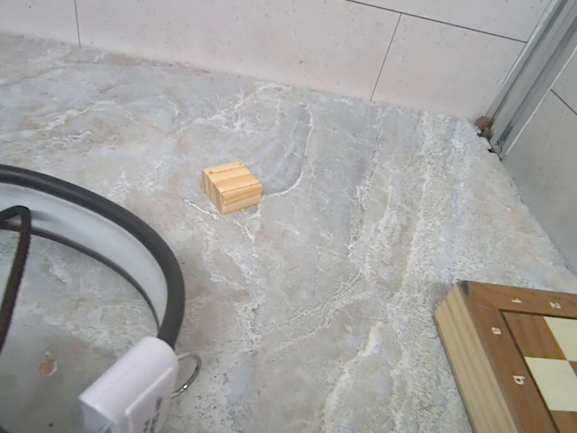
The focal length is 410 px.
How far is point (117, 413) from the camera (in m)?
0.122
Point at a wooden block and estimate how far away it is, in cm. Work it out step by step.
Location: (230, 185)
Endpoints: (207, 194), (256, 178)
Apparent span = sqrt((256 - 207)^2 + (194 - 178)^2) = 52 px
True span: about 3.5 cm
Distance from the camera = focal length * true span / apparent span = 410 * 3.5 / 52 = 27.6 cm
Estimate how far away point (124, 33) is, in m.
0.411
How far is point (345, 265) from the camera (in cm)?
26.9
